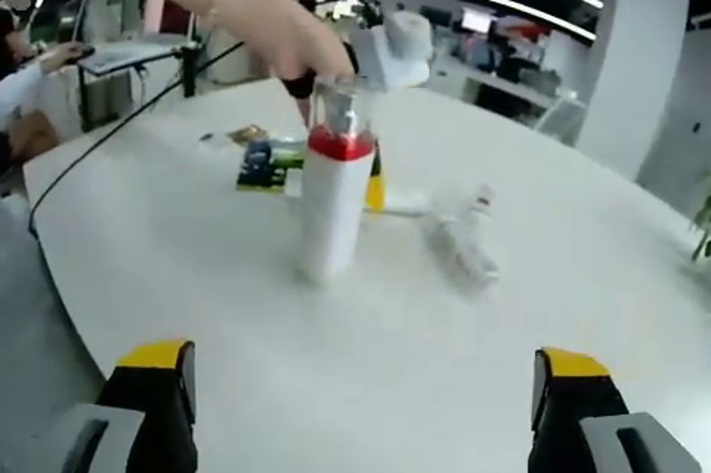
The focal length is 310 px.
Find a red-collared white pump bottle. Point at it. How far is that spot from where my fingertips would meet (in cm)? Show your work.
Where the fingertips would meet: pixel (379, 332), depth ~ 12.8 cm
Red-collared white pump bottle: pixel (340, 145), depth ~ 19.1 cm
Forward = object depth - fingertip depth = 19.1 - 12.8 = 6.3 cm
Right of the fingertips ~ -1.9 cm
Down from the fingertips ~ -9.3 cm
Total distance = sqrt(forward**2 + right**2 + down**2) = sqrt(6.3**2 + (-1.9)**2 + (-9.3)**2) = 11.4 cm
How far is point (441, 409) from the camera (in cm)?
17.6
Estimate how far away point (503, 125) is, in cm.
89.4
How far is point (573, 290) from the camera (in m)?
0.293
